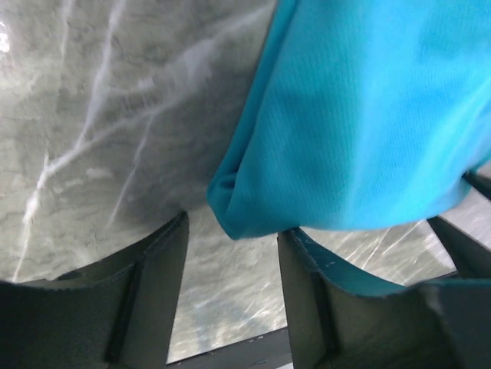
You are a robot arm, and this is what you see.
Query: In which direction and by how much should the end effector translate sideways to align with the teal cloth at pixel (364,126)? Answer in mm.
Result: I'd say 53 millimeters right.
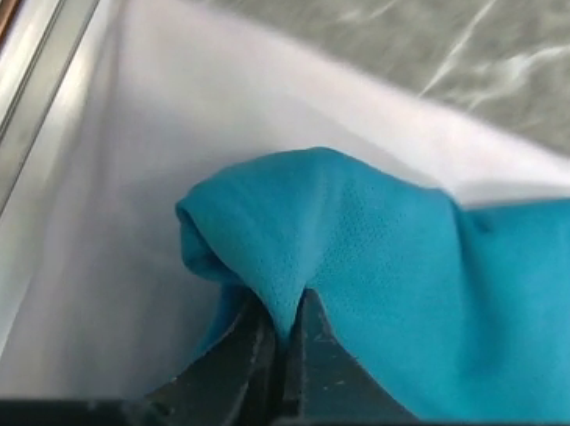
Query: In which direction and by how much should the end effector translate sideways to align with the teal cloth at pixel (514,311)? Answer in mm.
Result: I'd say 70 millimeters right.
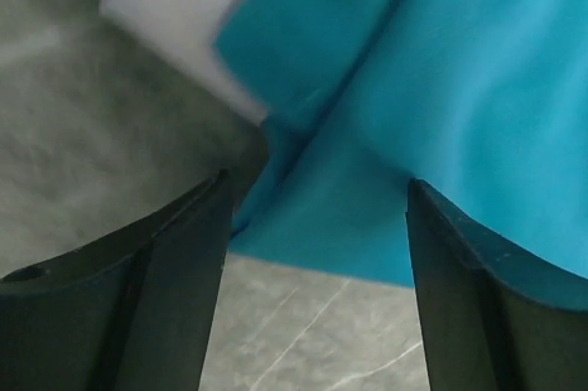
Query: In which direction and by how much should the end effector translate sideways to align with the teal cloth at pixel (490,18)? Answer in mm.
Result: I'd say 52 millimeters right.
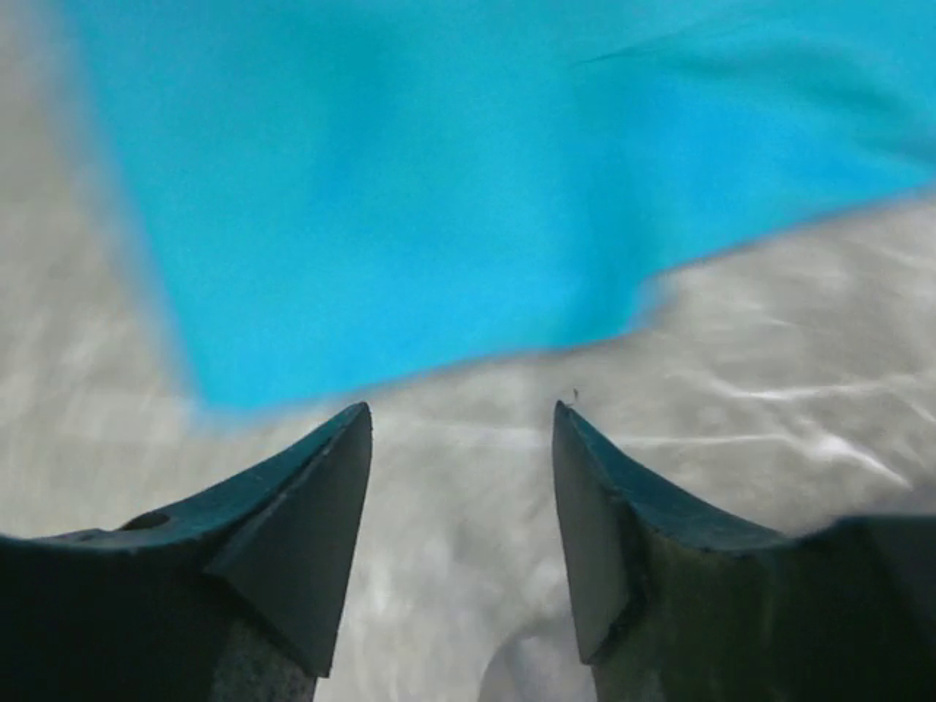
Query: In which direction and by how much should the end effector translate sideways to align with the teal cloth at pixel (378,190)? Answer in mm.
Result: I'd say 38 millimeters left.
